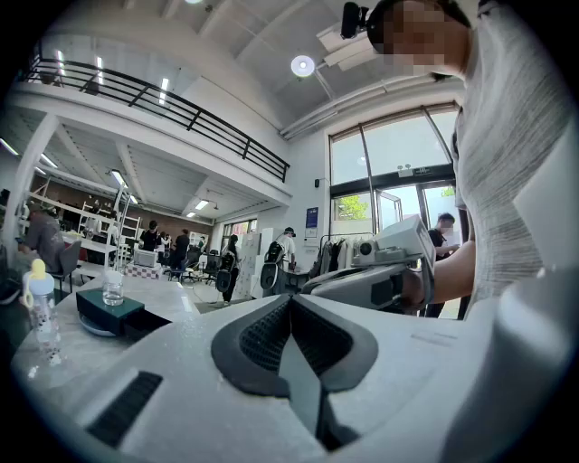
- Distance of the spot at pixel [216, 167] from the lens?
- 2.28 meters
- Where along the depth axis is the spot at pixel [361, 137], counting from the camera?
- 3.02 meters
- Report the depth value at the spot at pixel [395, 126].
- 2.44 meters
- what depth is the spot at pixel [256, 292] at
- 3.14 meters
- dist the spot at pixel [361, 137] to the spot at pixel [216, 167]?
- 3.61 meters
